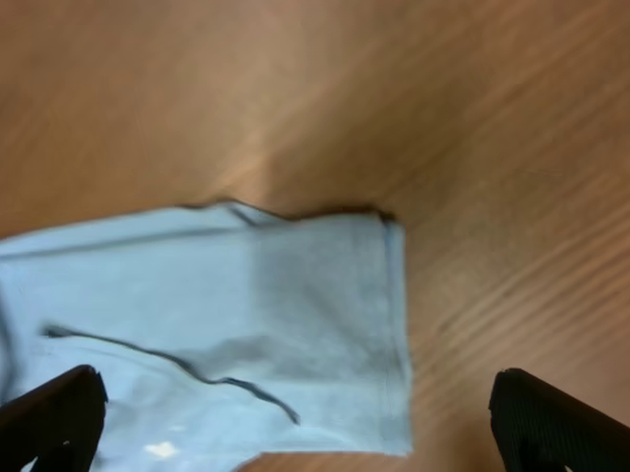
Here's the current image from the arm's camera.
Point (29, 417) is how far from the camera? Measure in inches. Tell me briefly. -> Seen from the camera, point (29, 417) lies at a depth of 2.7 inches.
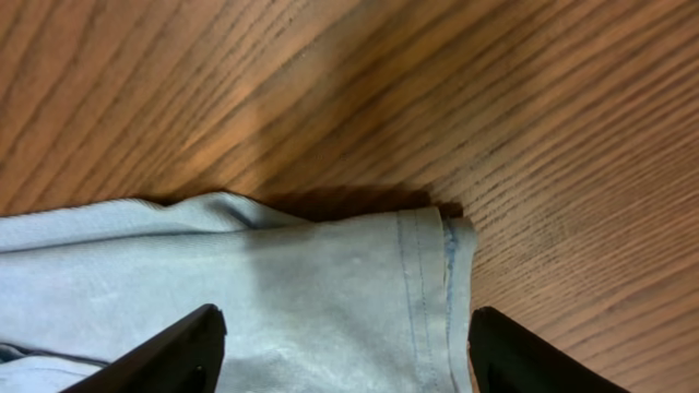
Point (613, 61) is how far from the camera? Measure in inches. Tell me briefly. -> Seen from the camera, point (613, 61) lies at a depth of 4.5 inches.
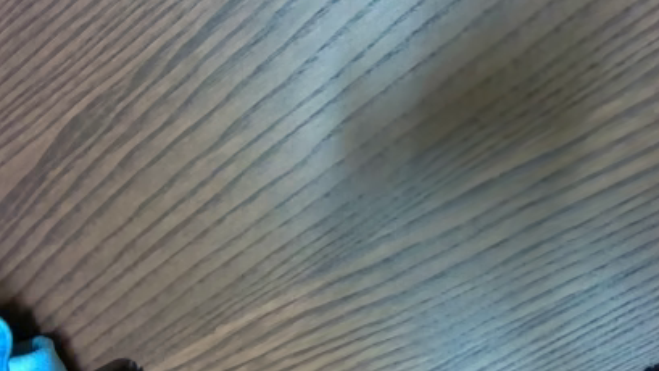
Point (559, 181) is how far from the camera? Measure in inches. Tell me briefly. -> Seen from the camera, point (559, 181) lies at a depth of 8.4 inches.
